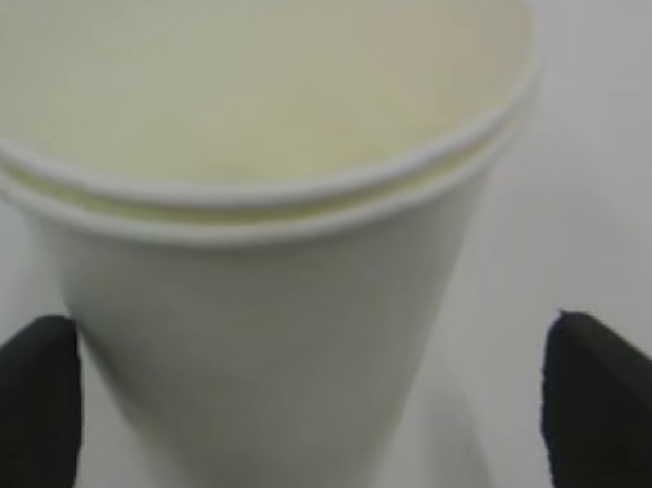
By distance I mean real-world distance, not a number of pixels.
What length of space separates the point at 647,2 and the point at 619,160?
0.085m

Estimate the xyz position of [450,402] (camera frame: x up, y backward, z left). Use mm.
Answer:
(-30, -163, -24)

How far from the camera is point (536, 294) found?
0.596 feet

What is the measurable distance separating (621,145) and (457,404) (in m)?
0.095

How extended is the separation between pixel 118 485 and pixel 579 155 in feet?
0.453

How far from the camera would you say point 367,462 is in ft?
0.485

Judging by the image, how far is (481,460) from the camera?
0.507ft

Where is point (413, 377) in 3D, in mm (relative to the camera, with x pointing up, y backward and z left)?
(-26, -164, -17)

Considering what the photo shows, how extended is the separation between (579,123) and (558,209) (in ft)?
0.119

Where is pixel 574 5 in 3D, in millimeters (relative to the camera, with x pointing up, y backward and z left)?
(78, -267, -82)

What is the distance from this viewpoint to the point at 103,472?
0.152 metres

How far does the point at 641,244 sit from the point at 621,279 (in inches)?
0.52

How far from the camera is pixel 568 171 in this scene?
210 millimetres

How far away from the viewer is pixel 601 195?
0.669 feet

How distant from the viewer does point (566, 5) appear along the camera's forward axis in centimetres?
26.7

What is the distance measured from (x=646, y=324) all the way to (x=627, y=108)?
0.251ft

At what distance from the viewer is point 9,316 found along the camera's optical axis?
0.565ft

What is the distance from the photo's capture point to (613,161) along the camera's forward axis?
213mm
